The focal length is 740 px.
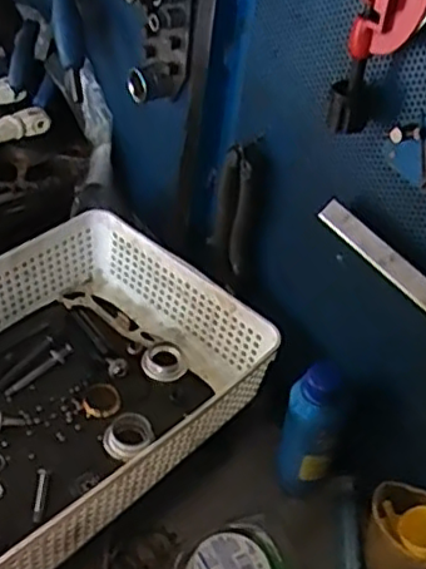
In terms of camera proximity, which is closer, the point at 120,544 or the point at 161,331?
the point at 120,544

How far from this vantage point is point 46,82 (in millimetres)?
831

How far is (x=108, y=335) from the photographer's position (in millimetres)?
709

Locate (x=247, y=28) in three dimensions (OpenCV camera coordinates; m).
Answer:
(0.027, -0.206, 0.608)

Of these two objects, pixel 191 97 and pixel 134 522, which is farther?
pixel 191 97

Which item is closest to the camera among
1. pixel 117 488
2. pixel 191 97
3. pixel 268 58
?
pixel 117 488

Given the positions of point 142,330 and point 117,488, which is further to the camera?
point 142,330

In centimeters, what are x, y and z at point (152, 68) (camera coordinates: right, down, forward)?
(-5.8, -20.3, 70.3)

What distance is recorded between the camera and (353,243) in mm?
532

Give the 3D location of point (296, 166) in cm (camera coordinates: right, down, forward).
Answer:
(6.8, -9.7, 61.6)

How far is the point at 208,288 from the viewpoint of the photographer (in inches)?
27.01

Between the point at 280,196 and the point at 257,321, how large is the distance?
0.368 feet

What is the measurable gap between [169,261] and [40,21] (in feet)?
1.14

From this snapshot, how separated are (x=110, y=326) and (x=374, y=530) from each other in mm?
308

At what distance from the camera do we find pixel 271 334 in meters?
0.65

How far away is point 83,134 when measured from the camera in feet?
2.84

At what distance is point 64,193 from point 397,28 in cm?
45.7

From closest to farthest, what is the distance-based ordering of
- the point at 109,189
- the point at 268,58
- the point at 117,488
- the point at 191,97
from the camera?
the point at 117,488
the point at 268,58
the point at 191,97
the point at 109,189

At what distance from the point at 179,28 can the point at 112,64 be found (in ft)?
0.60

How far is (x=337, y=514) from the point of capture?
25.94 inches

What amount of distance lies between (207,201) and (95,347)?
177 millimetres

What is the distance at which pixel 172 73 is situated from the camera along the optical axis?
27.67 inches

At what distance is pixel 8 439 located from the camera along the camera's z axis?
24.49 inches
